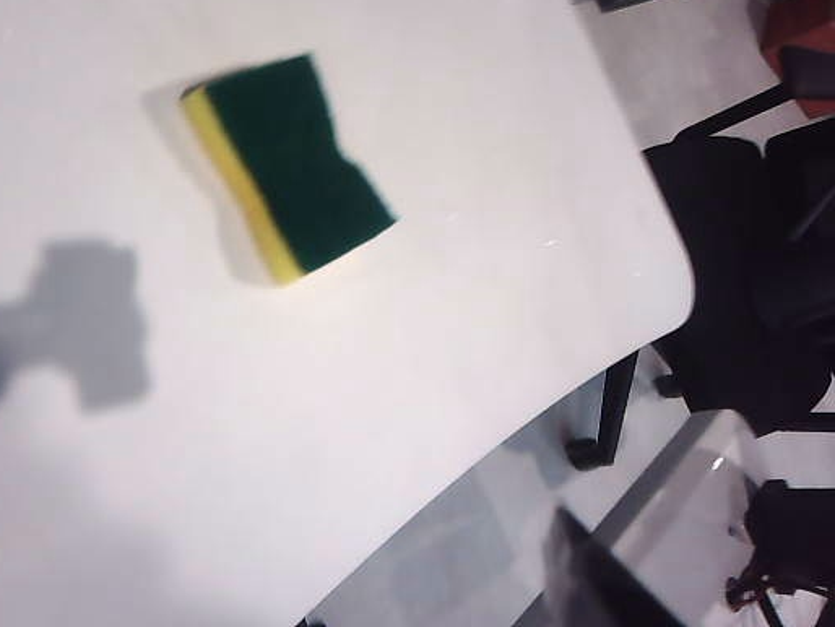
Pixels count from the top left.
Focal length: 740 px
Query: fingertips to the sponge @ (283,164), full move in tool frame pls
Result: left 0.6 in, down 2.5 in and forward 10.6 in
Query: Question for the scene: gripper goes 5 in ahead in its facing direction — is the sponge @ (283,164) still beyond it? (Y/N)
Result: Y
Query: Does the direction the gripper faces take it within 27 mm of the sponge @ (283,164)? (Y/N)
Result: N
